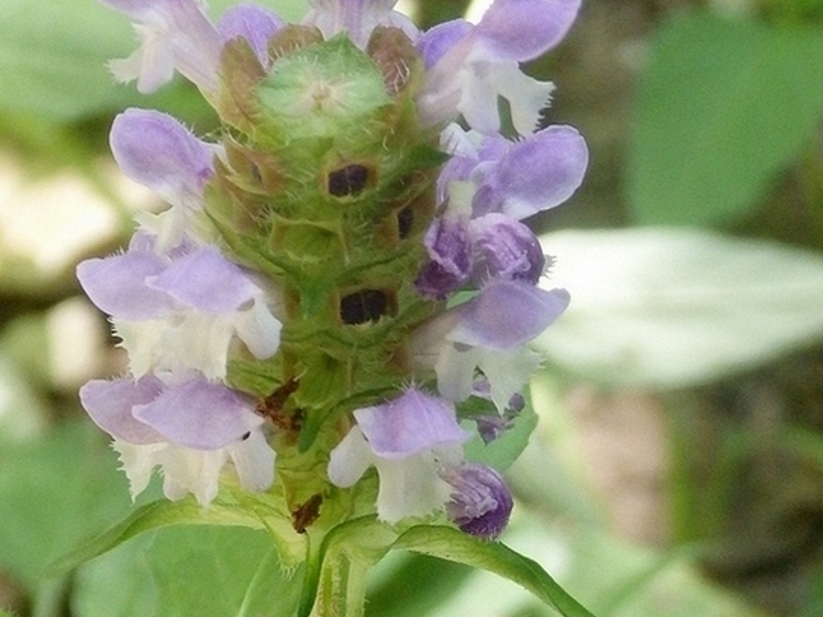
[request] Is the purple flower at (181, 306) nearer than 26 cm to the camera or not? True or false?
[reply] true
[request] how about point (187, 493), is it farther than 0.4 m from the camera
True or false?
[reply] false
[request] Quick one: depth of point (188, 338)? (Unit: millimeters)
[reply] The camera is 150 mm from point (188, 338).
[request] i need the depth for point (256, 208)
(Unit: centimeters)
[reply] 15.4 cm from the camera.
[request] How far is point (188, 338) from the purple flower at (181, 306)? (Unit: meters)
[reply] That's roughly 0.002 m.
